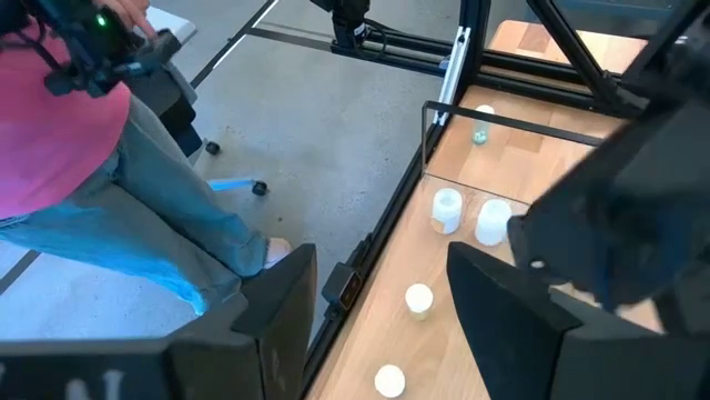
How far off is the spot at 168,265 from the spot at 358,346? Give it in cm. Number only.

68.1

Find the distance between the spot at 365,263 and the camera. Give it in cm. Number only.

46.7

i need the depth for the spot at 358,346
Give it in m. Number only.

0.400

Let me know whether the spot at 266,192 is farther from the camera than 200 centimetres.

no

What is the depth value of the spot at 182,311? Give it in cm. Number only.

143.5

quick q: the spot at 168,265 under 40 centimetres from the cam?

no

